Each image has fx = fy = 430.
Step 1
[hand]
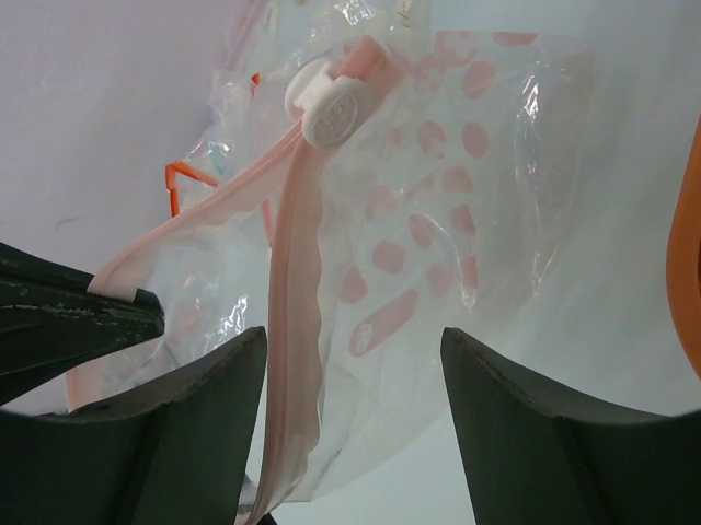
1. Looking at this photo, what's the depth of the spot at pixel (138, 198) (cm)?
69.7
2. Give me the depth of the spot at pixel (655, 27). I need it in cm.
29.8
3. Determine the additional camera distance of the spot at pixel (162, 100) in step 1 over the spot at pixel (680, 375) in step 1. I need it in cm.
37.1
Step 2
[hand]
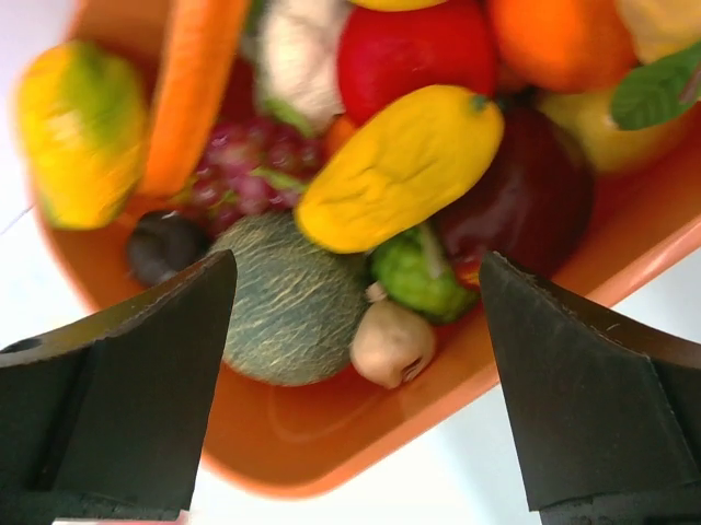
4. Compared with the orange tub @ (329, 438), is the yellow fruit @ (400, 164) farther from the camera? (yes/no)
no
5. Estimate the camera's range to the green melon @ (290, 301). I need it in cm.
24.2
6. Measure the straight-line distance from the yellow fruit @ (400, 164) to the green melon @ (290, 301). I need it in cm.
10.6
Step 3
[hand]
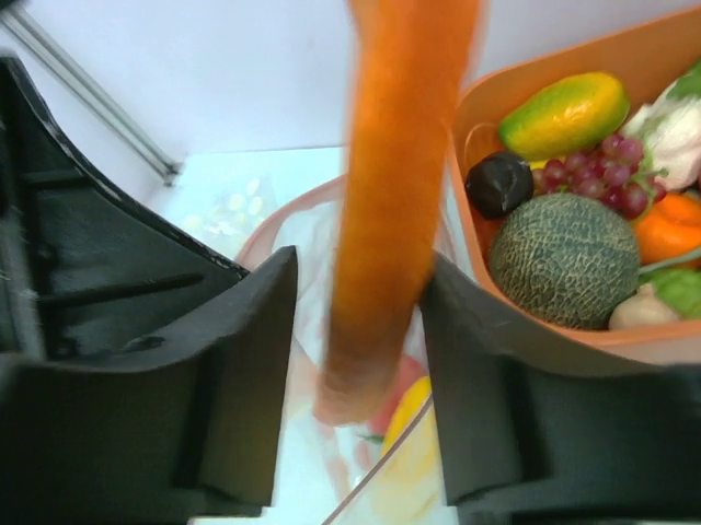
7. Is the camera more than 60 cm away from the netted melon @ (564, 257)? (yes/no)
no
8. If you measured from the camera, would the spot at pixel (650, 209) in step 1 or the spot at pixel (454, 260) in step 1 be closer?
spot at pixel (650, 209) in step 1
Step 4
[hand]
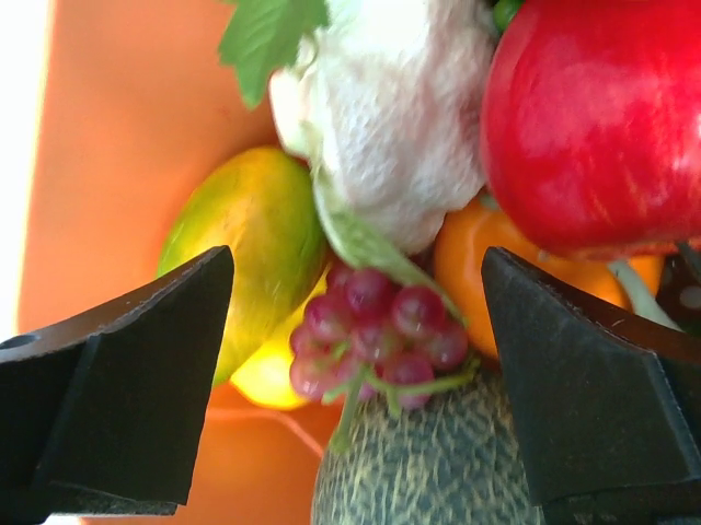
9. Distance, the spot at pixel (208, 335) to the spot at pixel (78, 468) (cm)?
5.0
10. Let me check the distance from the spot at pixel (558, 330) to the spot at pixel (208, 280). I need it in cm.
9.0
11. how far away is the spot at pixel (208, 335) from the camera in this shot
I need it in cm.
12.1
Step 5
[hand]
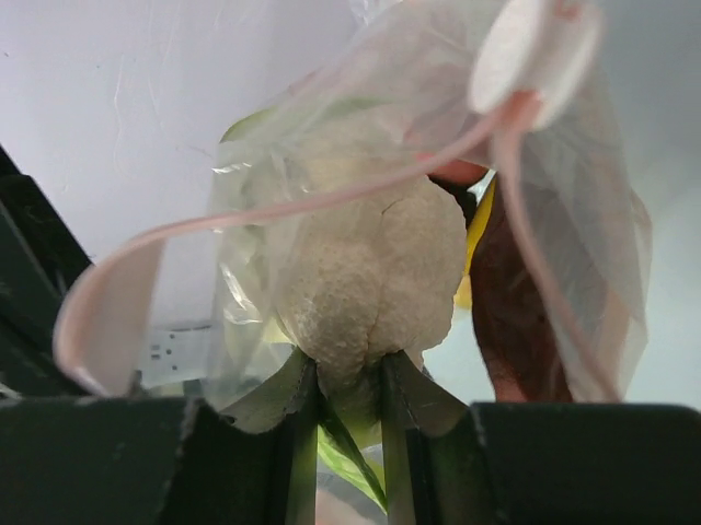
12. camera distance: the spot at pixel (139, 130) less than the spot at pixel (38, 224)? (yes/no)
no
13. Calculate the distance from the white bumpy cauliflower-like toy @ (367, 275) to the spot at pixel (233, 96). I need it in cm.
62.4
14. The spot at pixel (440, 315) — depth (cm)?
13.5
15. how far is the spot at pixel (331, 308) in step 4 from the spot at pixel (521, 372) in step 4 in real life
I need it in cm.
8.3
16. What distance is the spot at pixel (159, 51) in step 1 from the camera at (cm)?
60.0
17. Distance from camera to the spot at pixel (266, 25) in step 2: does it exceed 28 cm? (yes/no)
no
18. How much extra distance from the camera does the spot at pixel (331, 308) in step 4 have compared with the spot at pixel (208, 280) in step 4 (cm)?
5.0
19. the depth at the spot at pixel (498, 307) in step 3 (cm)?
9.1
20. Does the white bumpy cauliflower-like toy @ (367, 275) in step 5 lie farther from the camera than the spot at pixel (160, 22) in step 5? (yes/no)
no
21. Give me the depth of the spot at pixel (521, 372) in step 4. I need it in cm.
10.7
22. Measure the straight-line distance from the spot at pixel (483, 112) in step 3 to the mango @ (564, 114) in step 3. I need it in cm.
7.1
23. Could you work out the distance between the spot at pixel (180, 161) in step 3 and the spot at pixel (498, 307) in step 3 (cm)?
66.0
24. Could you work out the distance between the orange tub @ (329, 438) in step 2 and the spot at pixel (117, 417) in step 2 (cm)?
19.6
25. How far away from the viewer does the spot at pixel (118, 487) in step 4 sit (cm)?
8.6
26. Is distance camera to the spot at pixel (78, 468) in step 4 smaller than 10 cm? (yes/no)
yes
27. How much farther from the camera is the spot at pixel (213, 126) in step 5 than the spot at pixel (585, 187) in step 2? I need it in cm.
46.5
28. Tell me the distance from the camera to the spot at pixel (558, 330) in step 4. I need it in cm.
9.0
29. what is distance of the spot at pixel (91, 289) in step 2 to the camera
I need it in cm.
28.1
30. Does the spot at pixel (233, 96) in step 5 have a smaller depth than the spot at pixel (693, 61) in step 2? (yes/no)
no
